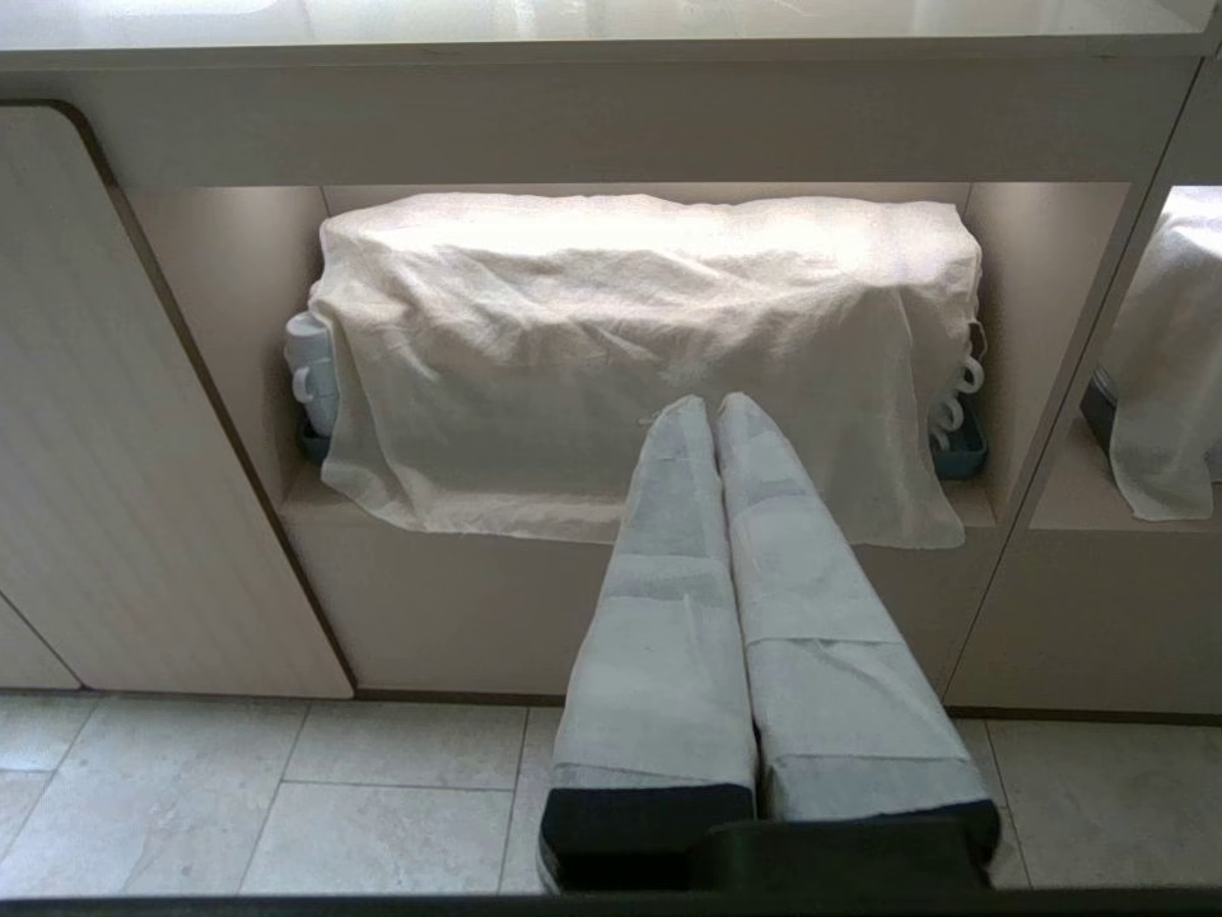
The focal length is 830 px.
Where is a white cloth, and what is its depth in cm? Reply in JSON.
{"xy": [530, 313], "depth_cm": 89.7}
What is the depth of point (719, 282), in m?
0.902
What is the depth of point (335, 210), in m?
1.017
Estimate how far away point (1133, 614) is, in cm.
99.3
